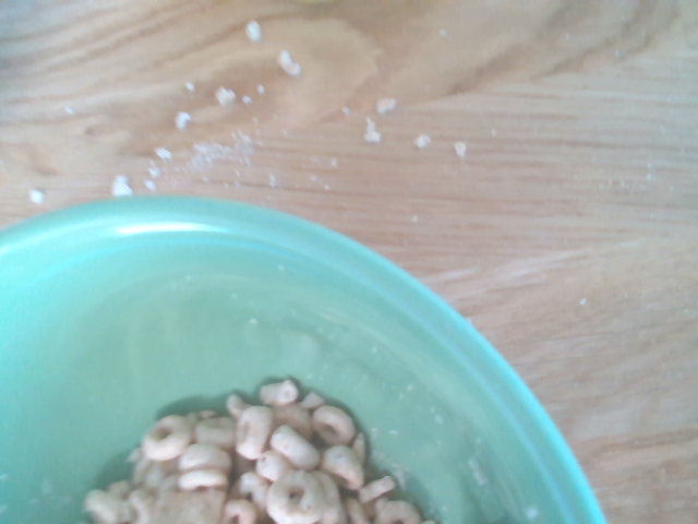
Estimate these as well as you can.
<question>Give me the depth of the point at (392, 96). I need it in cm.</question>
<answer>19.6cm</answer>
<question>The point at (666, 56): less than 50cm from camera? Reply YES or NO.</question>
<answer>YES</answer>
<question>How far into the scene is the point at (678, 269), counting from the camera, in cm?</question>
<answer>18.2cm</answer>
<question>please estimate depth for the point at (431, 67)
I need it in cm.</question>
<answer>19.6cm</answer>
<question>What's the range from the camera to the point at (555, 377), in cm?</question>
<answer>18.1cm</answer>
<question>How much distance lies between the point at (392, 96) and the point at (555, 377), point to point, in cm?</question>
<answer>9.3cm</answer>
